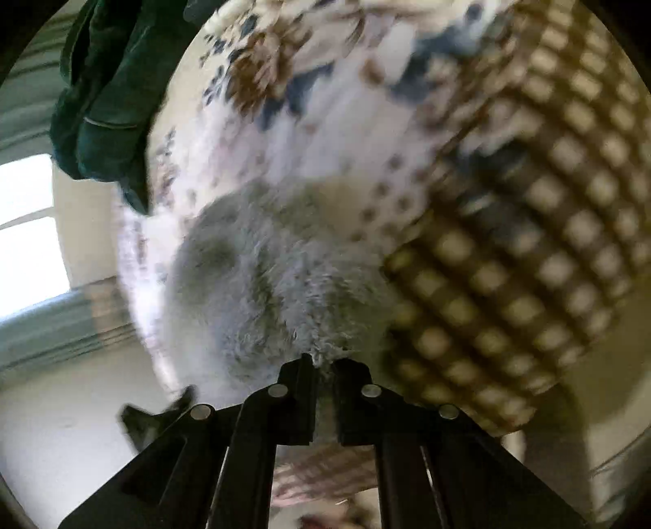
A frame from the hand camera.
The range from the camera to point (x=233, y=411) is 7.2 cm.
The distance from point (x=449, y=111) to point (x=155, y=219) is 63.7 cm.
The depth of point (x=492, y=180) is 10.3 cm.
